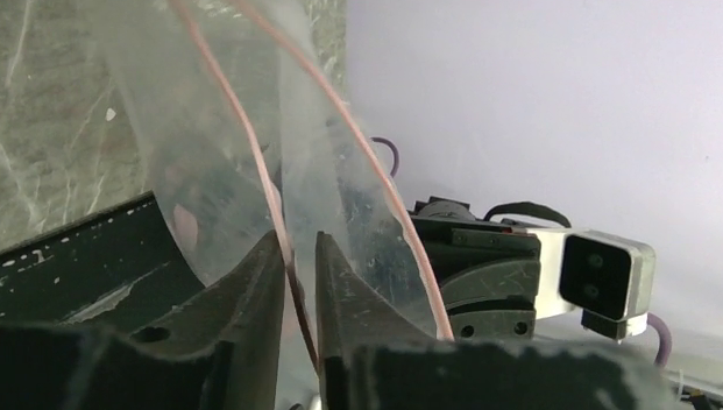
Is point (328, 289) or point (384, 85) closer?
point (328, 289)

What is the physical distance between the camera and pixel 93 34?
13.42 inches

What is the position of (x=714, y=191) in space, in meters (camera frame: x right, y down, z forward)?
(0.415, -0.017, 0.622)

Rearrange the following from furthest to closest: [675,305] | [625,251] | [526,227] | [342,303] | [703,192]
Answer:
[675,305], [703,192], [526,227], [625,251], [342,303]

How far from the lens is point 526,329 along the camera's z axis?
30.0cm

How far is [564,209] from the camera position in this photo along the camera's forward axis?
2.289 ft

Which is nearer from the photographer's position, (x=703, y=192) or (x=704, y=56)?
(x=704, y=56)

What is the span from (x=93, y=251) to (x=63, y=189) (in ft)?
0.19

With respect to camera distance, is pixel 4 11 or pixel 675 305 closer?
pixel 4 11

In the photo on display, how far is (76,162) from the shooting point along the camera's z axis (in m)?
0.35

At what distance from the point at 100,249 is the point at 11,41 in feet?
0.55

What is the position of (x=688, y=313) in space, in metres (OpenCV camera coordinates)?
(0.418, 0.139, 0.682)

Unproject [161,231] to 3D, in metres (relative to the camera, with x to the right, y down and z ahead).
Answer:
(-0.180, 0.024, 0.439)

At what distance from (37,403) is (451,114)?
714 mm

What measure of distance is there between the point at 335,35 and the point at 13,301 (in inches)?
20.36

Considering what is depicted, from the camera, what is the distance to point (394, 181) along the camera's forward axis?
30.89 inches

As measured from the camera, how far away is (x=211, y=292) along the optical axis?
0.09m

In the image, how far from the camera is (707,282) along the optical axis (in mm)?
661

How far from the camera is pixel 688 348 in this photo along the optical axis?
2.261ft

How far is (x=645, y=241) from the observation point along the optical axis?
67.1 centimetres

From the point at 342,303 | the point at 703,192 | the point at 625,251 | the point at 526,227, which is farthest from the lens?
the point at 703,192

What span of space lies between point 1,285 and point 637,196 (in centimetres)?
67.9

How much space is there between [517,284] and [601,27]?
452 mm
